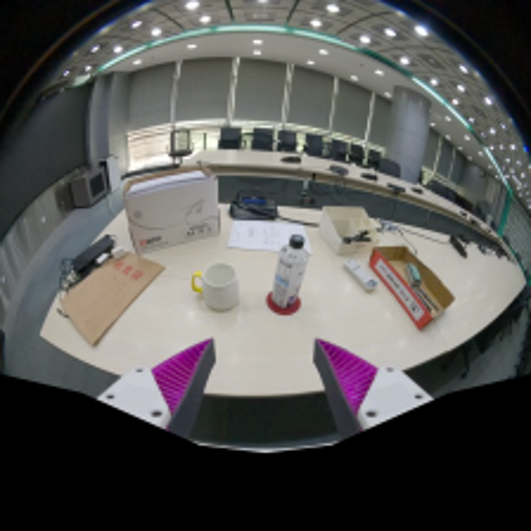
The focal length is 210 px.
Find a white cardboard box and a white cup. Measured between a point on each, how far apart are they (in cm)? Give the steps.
White cardboard box: pixel (178, 205), depth ≈ 59.9 cm
White cup: pixel (219, 288), depth ≈ 44.8 cm
Gap across the image ≈ 29.7 cm
Depth gap = 59.9 - 44.8 = 15.1 cm
Straight-line distance = sqrt(gap across the image^2 + depth gap^2) = sqrt(29.7^2 + 15.1^2) = 33.3 cm
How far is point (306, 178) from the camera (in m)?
1.923
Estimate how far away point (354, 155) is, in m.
4.973
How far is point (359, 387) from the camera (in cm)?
8.3
